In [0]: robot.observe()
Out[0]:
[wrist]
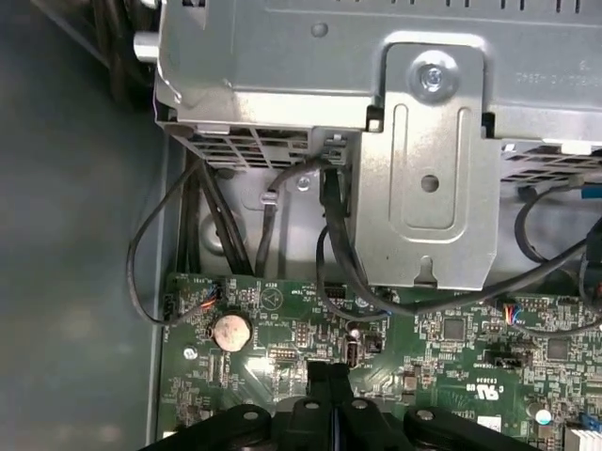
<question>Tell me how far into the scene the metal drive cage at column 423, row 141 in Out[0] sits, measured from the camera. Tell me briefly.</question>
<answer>Approximately 13 cm.</answer>
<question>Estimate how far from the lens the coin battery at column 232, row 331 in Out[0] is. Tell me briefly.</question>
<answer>Around 20 cm.</answer>
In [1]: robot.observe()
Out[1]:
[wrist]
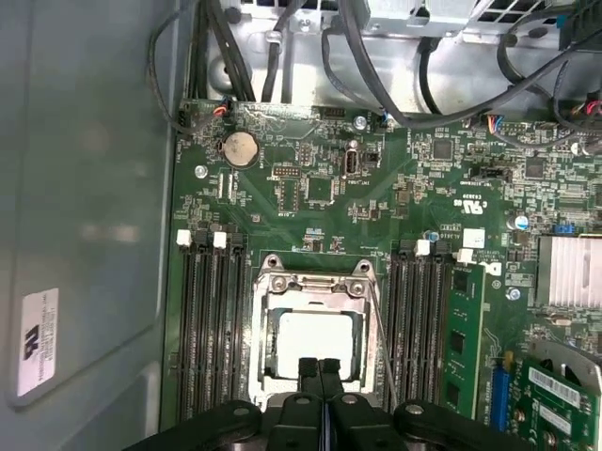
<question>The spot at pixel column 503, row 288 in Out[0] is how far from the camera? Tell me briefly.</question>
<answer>Roughly 19 cm.</answer>
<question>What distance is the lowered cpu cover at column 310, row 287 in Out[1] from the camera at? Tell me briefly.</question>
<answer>22 cm.</answer>
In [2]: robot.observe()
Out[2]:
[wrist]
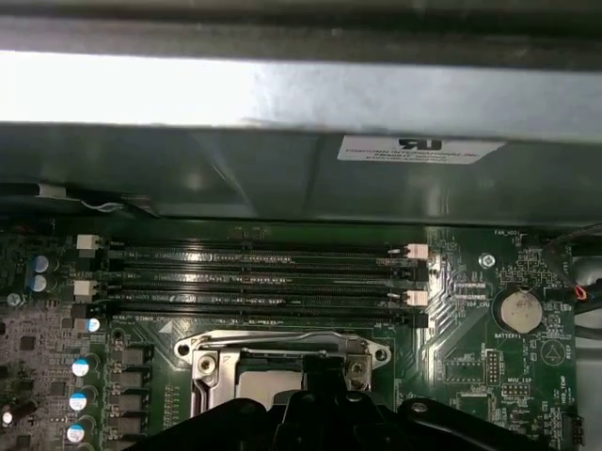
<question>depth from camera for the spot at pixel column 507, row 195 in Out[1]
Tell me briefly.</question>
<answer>Looks like 23 cm.</answer>
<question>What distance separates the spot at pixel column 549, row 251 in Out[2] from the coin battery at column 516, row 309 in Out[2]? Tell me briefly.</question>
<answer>~4 cm</answer>
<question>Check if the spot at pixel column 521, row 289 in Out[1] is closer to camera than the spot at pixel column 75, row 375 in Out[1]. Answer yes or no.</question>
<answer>no</answer>
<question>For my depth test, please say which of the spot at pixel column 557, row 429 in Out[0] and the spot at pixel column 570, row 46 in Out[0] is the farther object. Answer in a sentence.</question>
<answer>That would be the spot at pixel column 557, row 429 in Out[0].</answer>
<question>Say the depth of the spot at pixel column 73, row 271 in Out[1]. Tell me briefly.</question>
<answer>Roughly 13 cm.</answer>
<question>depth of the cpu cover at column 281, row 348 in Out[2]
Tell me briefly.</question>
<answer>It's roughly 18 cm from the lens.</answer>
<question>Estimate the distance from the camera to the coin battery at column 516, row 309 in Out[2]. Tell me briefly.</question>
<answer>Looks like 17 cm.</answer>
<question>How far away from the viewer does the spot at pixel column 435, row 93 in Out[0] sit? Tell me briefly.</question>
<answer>Looks like 13 cm.</answer>
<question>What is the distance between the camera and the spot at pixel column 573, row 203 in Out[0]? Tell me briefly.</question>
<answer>I'd estimate 22 cm.</answer>
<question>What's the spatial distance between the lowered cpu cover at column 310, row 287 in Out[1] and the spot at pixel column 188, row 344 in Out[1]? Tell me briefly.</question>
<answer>Close to 8 cm.</answer>
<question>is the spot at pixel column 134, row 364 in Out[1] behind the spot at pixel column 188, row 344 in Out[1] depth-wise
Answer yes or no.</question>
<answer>no</answer>
